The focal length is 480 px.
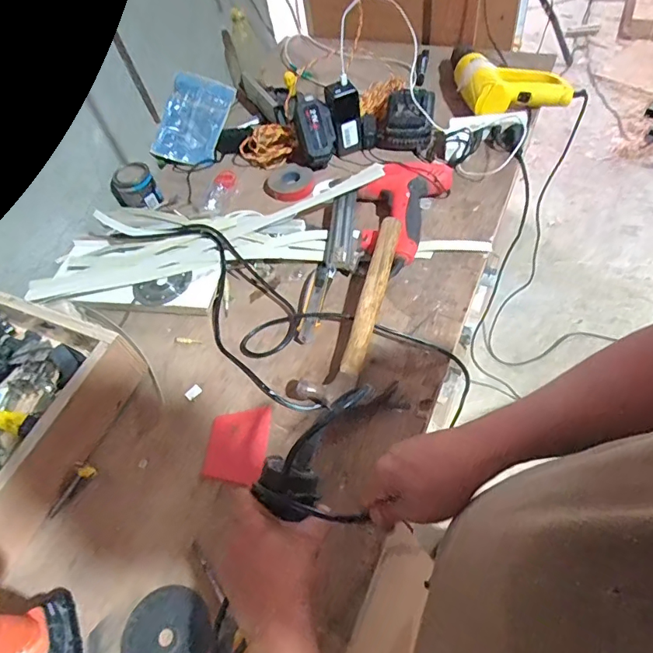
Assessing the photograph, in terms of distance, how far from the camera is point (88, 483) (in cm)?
63.5

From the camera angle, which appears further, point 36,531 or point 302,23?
point 302,23

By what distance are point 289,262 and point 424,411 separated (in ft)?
1.130

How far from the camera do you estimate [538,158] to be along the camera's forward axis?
2.055 meters

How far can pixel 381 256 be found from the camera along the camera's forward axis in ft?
2.427

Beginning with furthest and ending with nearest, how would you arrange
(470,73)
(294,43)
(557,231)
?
(557,231) → (294,43) → (470,73)

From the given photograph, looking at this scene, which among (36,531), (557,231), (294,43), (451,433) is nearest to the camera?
(451,433)

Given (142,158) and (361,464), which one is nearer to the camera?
(361,464)

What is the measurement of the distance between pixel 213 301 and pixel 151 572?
403mm

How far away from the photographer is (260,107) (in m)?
1.088

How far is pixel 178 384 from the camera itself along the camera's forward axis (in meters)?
0.716

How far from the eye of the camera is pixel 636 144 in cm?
217.8

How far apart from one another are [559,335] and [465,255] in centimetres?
101.0

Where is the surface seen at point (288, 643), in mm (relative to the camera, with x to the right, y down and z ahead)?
(-28, 234, 352)

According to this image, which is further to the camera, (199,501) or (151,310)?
(151,310)

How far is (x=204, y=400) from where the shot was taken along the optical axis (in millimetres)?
705

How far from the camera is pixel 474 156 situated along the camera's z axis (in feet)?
2.996

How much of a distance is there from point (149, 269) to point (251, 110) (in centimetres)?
54.8

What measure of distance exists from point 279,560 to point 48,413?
0.351m

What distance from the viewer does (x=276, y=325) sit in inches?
29.68

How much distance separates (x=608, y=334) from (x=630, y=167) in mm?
964

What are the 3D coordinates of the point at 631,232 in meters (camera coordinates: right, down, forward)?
(1.217, -0.374, 1.901)

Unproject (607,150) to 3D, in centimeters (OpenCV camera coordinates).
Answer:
(126.1, -79.0, 213.9)
